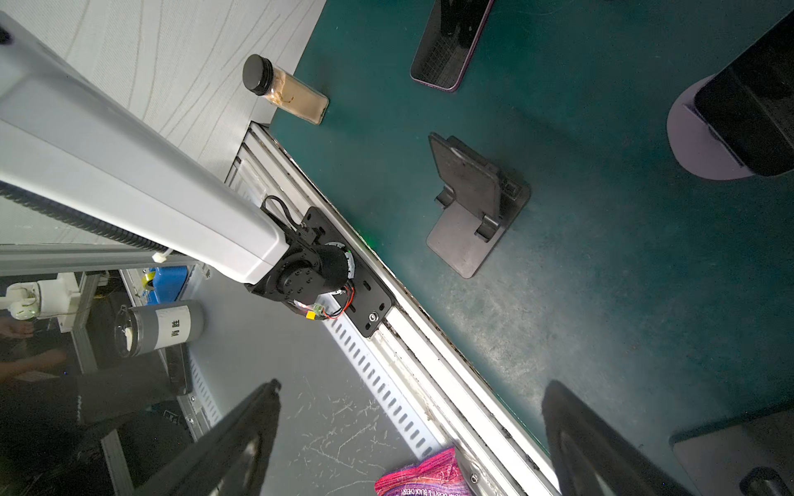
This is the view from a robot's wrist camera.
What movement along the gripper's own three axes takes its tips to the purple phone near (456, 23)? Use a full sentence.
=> 5.6 cm right, 15.7 cm up and 34.6 cm forward to get there.
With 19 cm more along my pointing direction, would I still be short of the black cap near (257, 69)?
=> yes
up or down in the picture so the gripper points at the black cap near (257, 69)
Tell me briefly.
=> In the picture, up.
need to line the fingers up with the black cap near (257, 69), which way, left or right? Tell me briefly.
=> Left, judging by the image.
